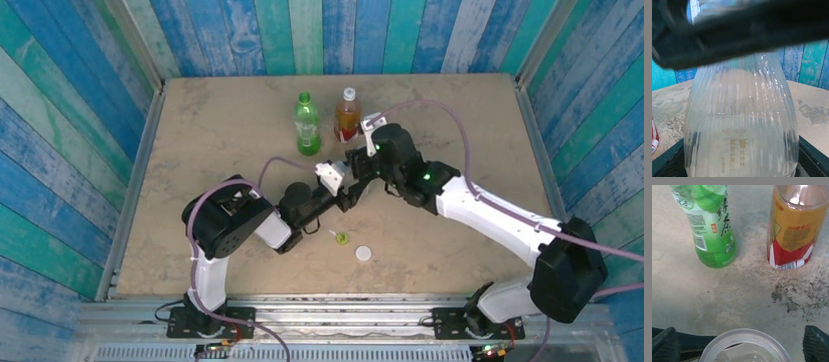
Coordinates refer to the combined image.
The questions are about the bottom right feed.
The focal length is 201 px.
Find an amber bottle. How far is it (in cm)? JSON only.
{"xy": [798, 213], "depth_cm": 21.7}
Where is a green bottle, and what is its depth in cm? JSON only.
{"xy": [702, 204], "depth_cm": 21.6}
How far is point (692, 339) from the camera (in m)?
0.14
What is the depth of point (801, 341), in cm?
27.5
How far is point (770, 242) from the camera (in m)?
0.30
